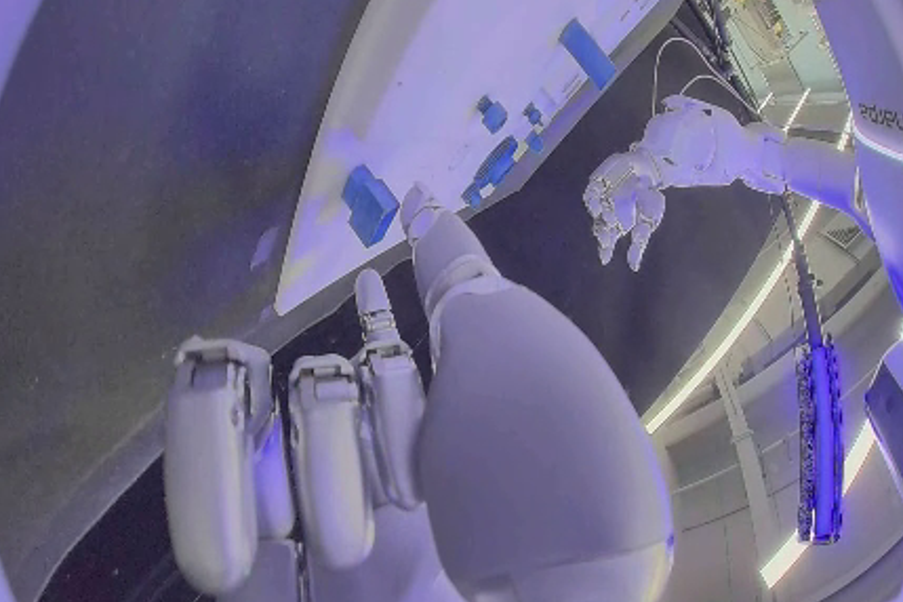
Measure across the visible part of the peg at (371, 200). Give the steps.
True size ≈ 2.0 cm
Opposite edges: (350, 217), (389, 188)
Apparent size = sqrt((389 - 350)^2 + (217 - 188)^2) = 49 px
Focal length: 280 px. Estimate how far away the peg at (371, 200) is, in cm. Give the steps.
Distance from the camera = focal length * true size / apparent size = 280 * 2.0 / 49 = 11.4 cm
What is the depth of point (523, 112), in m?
0.241
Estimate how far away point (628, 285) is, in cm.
104.5
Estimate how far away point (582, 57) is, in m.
0.125
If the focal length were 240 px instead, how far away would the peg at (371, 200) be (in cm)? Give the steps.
Distance from the camera = focal length * true size / apparent size = 240 * 2.0 / 49 = 9.8 cm
